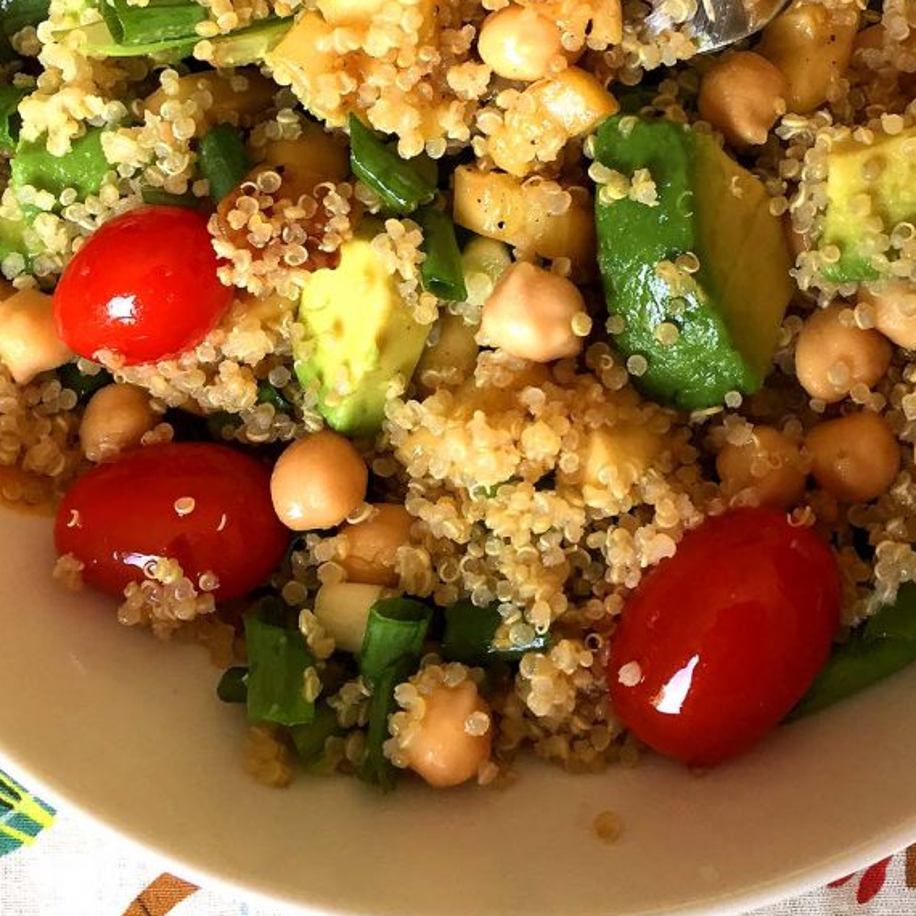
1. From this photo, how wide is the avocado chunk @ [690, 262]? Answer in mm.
18 mm
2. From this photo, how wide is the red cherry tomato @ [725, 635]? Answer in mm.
19 mm
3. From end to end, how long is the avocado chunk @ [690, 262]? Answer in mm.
29 mm
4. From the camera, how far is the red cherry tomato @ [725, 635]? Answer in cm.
19.5 cm
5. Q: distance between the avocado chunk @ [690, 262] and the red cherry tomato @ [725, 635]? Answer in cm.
3.6 cm
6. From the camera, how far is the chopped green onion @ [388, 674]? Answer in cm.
20.3 cm
